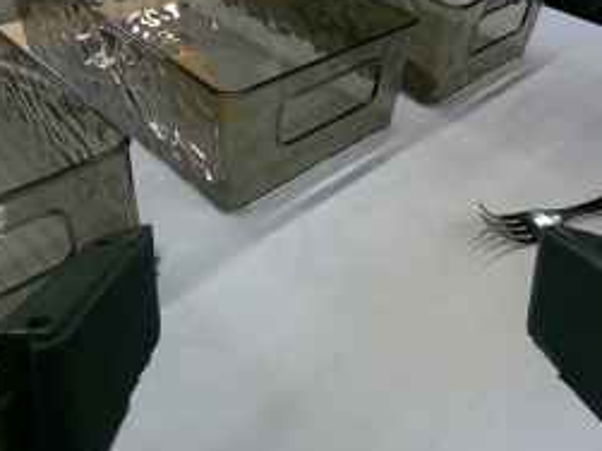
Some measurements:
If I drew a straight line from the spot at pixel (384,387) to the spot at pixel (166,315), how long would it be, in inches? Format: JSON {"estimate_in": 4.1}
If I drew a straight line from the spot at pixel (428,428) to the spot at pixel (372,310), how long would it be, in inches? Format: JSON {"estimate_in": 2.4}
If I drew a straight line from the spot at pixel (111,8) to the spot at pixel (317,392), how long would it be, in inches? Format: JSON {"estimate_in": 15.0}
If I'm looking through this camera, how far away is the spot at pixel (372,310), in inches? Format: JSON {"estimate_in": 9.9}
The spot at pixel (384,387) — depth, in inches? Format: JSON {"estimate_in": 8.8}
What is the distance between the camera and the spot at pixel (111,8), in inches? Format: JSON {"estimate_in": 17.5}
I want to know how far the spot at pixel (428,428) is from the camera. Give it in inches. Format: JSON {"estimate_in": 8.3}
